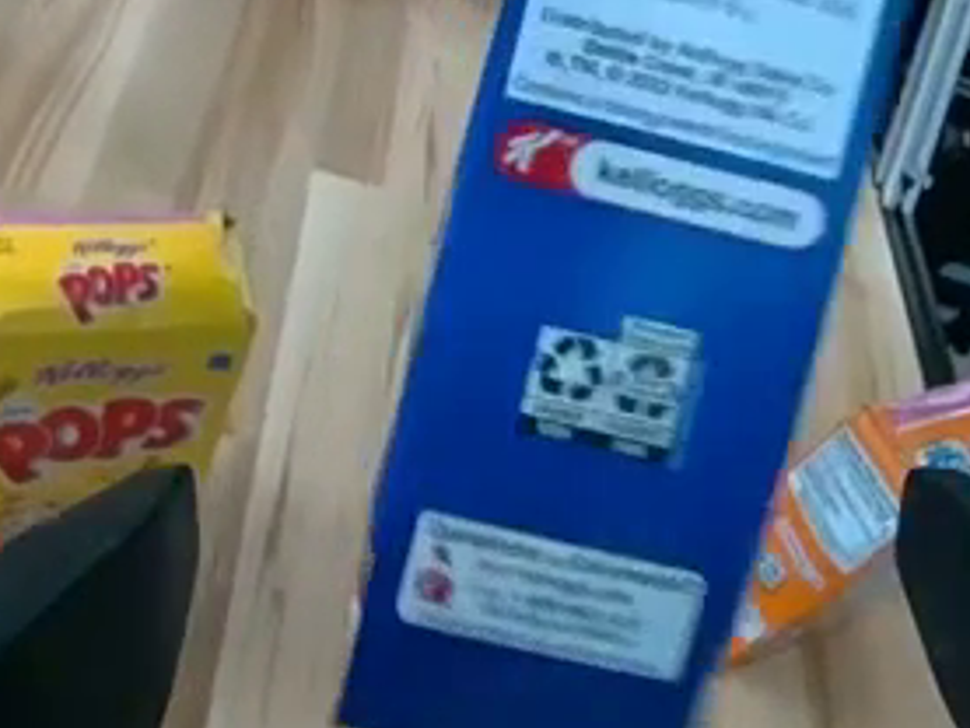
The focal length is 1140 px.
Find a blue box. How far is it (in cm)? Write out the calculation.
Pixel: (688, 71)
Opposite edges: (452, 190), (831, 291)
Size in the image = sqrt((831 - 452)^2 + (291 - 190)^2) = 392 px
Actual size: about 4.3 cm
Distance = focal length * actual size / size in the image = 1140 * 4.3 / 392 = 12.5 cm
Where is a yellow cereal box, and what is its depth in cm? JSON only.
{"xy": [106, 320], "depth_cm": 27.8}
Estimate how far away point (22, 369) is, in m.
0.281
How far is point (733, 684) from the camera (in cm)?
42.6
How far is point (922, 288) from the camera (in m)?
0.614
